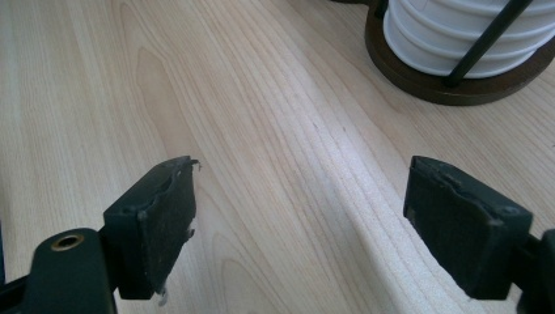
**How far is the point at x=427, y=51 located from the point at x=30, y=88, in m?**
0.283 meters

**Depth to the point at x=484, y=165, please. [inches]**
6.0 inches

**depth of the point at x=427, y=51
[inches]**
5.9 inches

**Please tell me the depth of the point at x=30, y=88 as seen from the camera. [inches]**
8.7 inches

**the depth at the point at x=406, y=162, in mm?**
159 millimeters

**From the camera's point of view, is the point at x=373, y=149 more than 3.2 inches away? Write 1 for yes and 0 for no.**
1

